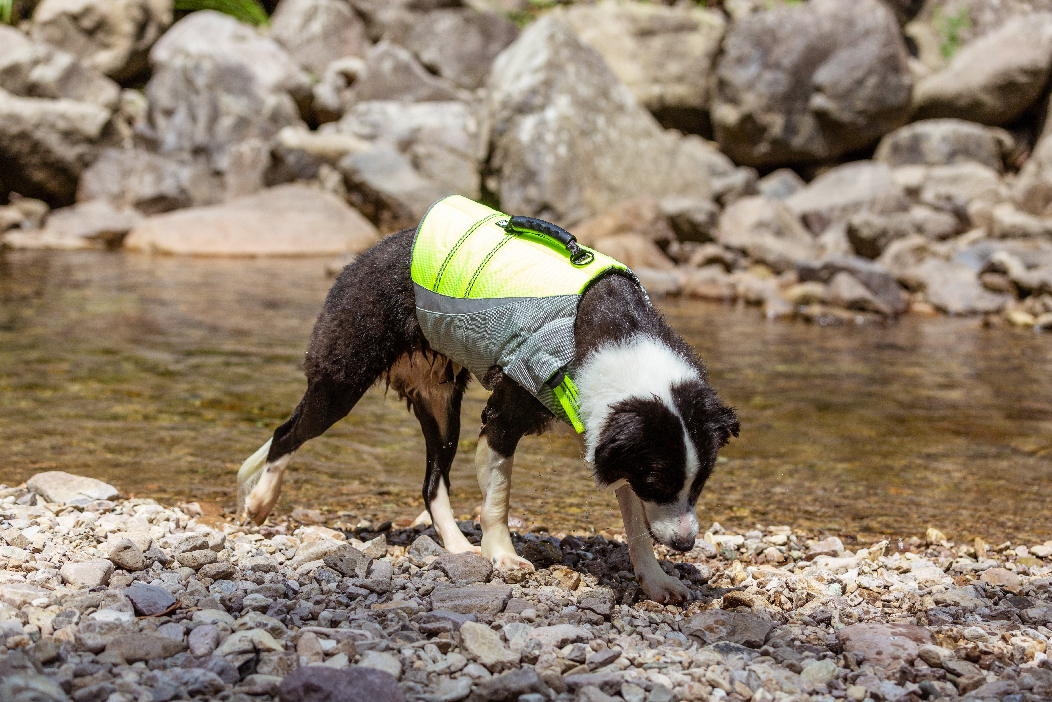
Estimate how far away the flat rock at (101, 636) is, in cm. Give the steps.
Edges: (77, 628), (137, 631)
Physical size ≈ 19.3 cm
Size in the image = √((137 - 77)² + (631 - 628)²) = 60 px
Focal length ≈ 880 px
Depth = focal length × physical size / size in the image = 880 × 19.3 / 60 = 283.1 cm
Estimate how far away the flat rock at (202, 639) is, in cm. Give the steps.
Edges: (203, 625), (203, 656)
Physical size ≈ 10.1 cm
Size in the image = 656 - 625 = 31 px
Depth = focal length × physical size / size in the image = 880 × 10.1 / 31 = 286.7 cm
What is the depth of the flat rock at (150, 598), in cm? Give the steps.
Edges: (126, 595), (175, 598)
Physical size ≈ 17.8 cm
Size in the image = √((175 - 126)² + (598 - 595)²) = 49 px
Depth = focal length × physical size / size in the image = 880 × 17.8 / 49 = 319.7 cm
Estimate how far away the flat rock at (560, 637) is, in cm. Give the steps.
Edges: (528, 637), (586, 629)
Physical size ≈ 20.5 cm
Size in the image = √((586 - 528)² + (637 - 629)²) = 59 px
Depth = focal length × physical size / size in the image = 880 × 20.5 / 59 = 305.8 cm
